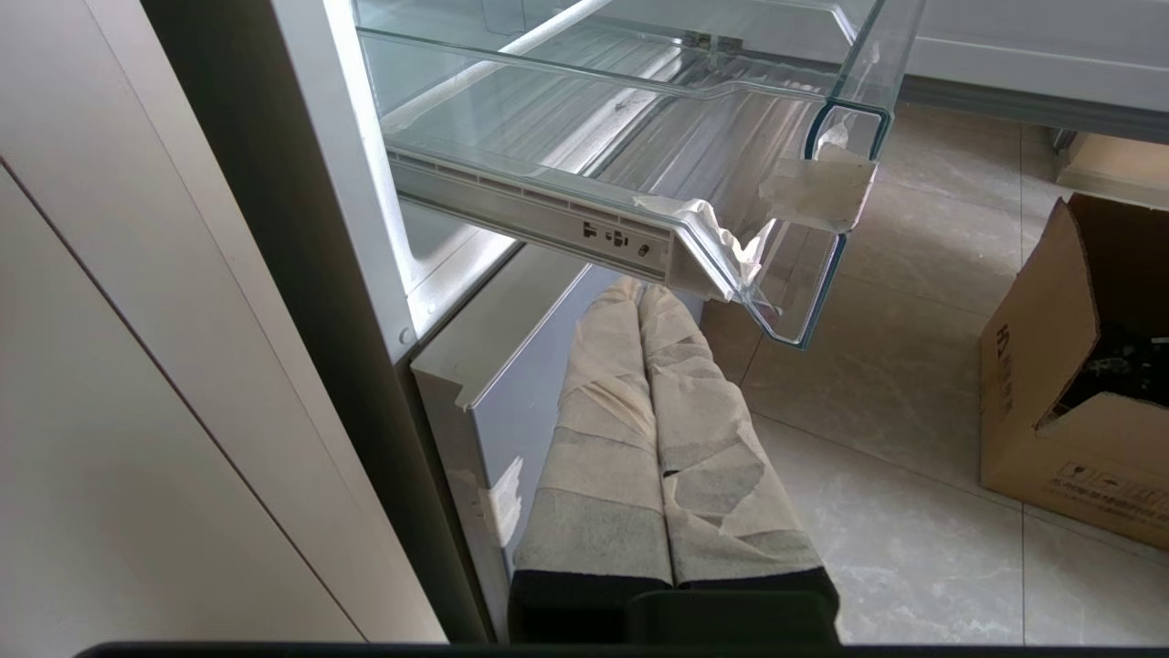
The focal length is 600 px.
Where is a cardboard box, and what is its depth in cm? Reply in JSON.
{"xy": [1078, 462], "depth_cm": 102.2}
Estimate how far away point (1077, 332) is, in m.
0.994
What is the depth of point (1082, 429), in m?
0.966
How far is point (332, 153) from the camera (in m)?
0.269
